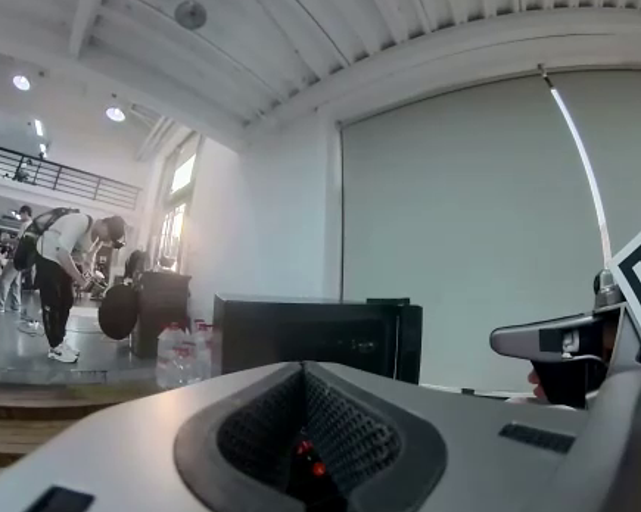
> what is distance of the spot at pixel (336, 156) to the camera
76.3 in.
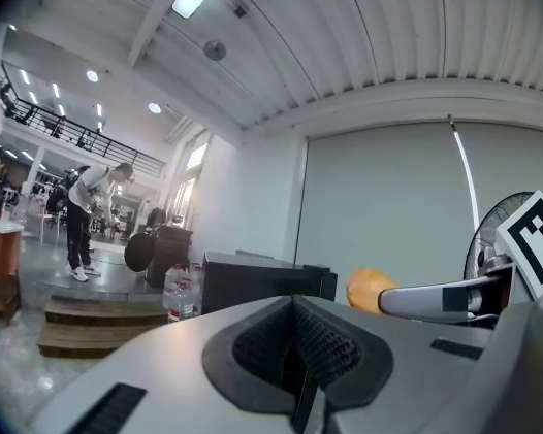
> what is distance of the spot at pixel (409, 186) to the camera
46.7 in.
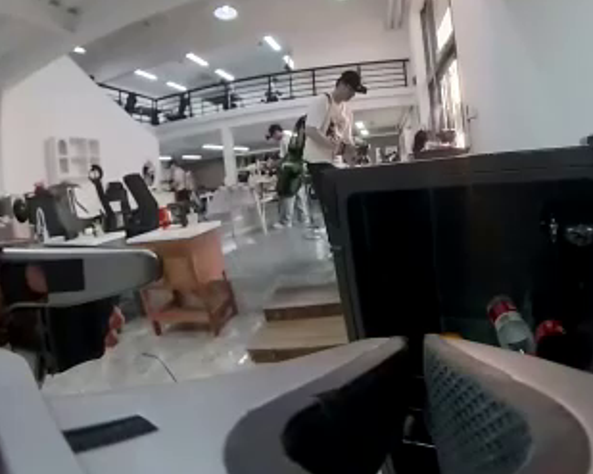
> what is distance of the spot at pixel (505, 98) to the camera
69.1 in.
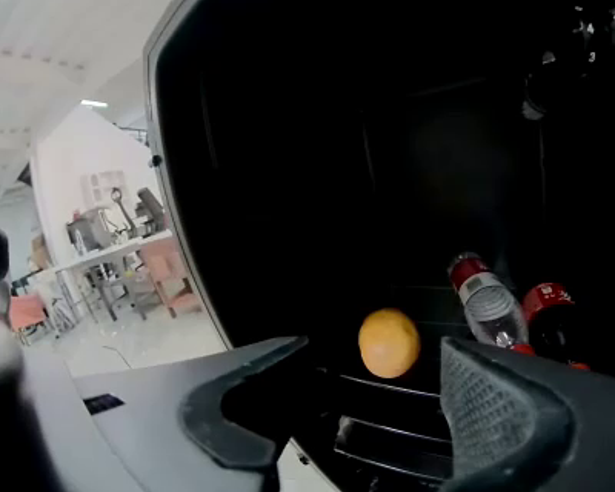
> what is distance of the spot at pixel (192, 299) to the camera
95.5 in.
